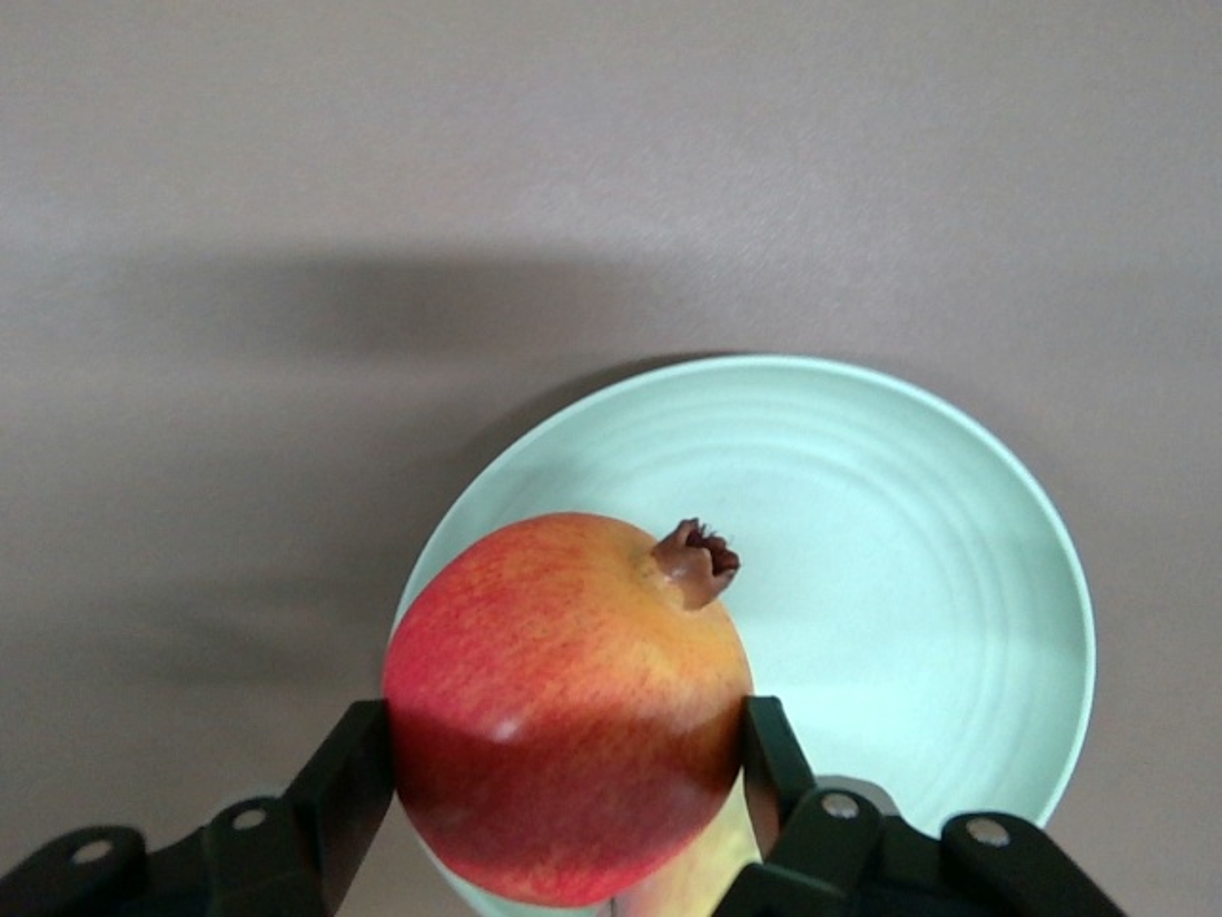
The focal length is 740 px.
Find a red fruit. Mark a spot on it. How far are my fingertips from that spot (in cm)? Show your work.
Where the fingertips would meet: at (566, 730), depth ~ 16.4 cm
Red fruit: at (568, 703), depth ~ 12.9 cm
Ahead = object depth - fingertip depth = 12.9 - 16.4 = -3.5 cm
Right of the fingertips ~ 0.2 cm
Down from the fingertips ~ -1.7 cm
Distance = sqrt(ahead**2 + right**2 + down**2) = sqrt((-3.5)**2 + 0.2**2 + (-1.7)**2) = 3.9 cm
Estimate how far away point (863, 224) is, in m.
0.228
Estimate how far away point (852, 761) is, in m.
0.268
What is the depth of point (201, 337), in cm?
22.8
